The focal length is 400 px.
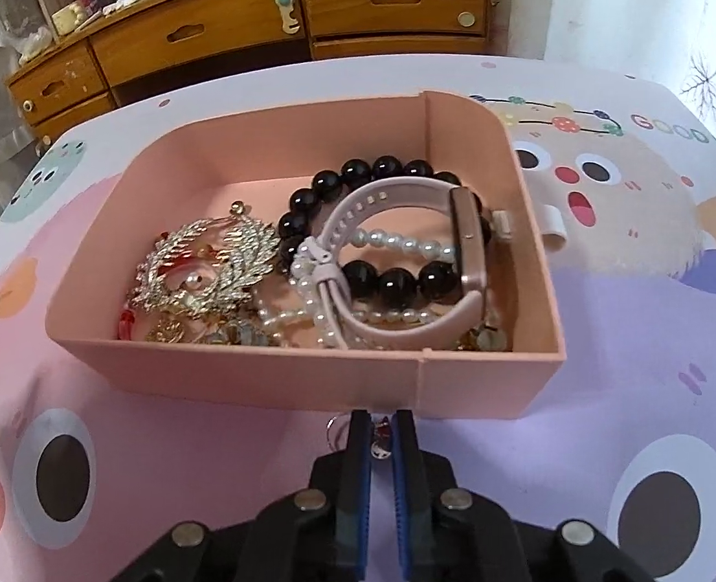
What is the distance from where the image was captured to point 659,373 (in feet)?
0.410

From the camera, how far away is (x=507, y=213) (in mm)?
137

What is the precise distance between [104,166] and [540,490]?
362mm

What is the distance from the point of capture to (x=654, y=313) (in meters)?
0.141

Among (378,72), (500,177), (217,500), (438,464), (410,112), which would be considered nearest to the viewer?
(438,464)

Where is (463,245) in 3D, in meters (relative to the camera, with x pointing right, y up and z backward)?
(0.031, 0.014, -0.114)

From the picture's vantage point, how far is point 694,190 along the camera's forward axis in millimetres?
183

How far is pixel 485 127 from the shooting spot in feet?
0.507

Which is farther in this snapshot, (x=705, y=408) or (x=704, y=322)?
(x=704, y=322)

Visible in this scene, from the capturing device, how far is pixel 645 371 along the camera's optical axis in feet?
0.416

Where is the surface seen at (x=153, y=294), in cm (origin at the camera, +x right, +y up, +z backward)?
(-9.1, 0.0, -16.0)

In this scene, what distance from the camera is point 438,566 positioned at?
6.1 centimetres

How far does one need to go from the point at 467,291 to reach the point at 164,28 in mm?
865

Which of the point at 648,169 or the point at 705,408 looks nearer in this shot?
the point at 705,408

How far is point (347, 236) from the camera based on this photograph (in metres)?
0.153

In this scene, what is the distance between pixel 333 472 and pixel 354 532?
2.3 cm

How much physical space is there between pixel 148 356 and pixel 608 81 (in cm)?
39.5

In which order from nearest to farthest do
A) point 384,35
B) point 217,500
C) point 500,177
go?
point 217,500 → point 500,177 → point 384,35

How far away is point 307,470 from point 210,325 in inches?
2.76

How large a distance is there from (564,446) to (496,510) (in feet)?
0.211

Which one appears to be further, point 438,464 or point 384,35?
point 384,35

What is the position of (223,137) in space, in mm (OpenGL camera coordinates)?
(-72, 82, -190)

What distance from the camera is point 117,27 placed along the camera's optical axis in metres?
0.593
